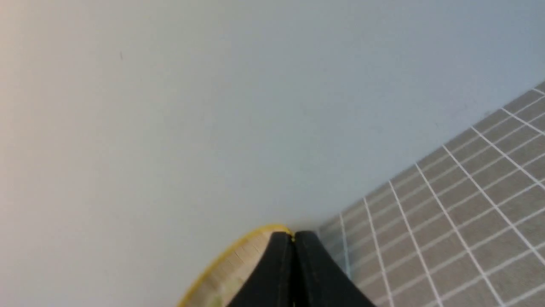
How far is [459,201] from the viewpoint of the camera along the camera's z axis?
0.45m

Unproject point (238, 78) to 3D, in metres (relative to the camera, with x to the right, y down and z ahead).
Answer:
(-0.063, -0.124, 0.583)

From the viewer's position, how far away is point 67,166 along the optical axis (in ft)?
2.19

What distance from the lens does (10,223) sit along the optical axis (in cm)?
72.5

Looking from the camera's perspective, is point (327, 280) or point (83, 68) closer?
point (327, 280)

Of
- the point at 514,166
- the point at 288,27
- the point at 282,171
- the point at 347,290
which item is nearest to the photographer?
the point at 347,290

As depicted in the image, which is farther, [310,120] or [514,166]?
[310,120]

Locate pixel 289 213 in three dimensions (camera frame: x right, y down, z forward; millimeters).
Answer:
(16, 92, 673)

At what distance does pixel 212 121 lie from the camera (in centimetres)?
61.3

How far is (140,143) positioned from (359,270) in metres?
0.40

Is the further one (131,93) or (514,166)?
(131,93)

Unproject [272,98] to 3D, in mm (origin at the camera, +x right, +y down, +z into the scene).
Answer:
(-12, -95, 594)

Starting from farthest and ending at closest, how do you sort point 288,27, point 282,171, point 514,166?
point 282,171, point 288,27, point 514,166

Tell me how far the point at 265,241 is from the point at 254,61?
0.29m

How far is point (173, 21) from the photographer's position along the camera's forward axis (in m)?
0.56

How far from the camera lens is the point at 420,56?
1.817 feet

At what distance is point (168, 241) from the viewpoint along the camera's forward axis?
71.4 centimetres

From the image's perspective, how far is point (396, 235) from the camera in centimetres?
48.2

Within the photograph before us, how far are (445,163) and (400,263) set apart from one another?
0.600 ft

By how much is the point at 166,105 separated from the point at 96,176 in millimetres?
190

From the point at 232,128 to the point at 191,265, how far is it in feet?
0.95

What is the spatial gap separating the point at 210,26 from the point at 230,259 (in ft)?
1.23

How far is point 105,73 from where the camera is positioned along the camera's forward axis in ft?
1.95
